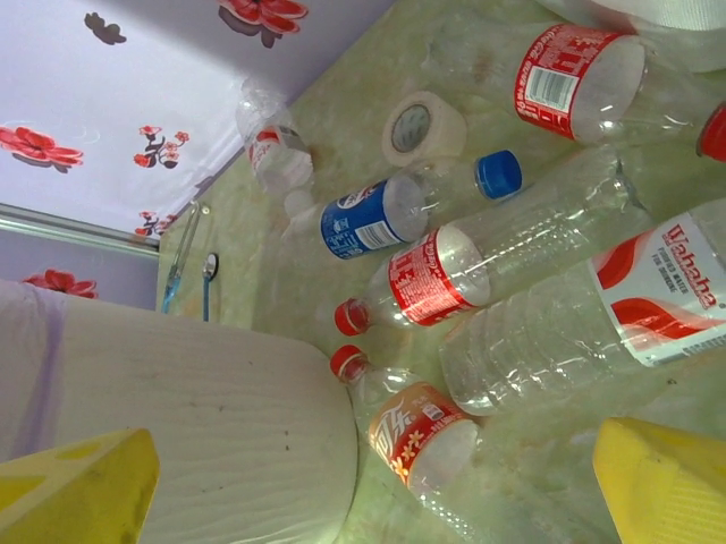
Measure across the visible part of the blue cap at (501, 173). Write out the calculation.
True size ≈ 3.1 cm
Opposite edges: (478, 181), (520, 167)
Apparent size = sqrt((520 - 478)^2 + (181 - 167)^2) = 44 px
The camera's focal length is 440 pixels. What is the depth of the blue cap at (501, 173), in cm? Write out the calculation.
Depth = focal length * true size / apparent size = 440 * 3.1 / 44 = 31.0 cm
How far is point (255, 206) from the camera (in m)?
0.619
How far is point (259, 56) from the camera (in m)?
0.548
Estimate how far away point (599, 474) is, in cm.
9.3
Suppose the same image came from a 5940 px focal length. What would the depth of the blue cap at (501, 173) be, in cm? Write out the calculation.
Depth = focal length * true size / apparent size = 5940 * 3.1 / 44 = 418.5 cm
